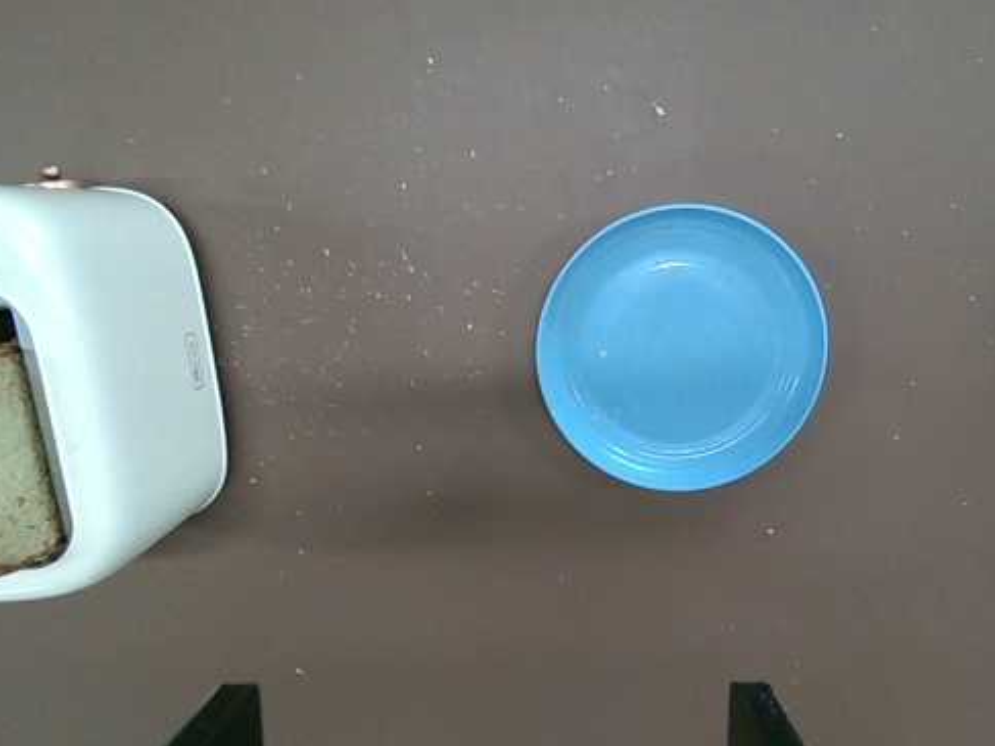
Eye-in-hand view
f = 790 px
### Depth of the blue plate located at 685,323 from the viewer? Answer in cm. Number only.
54.9

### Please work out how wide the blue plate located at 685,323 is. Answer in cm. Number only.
19.6

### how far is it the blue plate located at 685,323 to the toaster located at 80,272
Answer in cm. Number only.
36.7

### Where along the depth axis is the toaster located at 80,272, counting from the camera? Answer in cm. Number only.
41.2

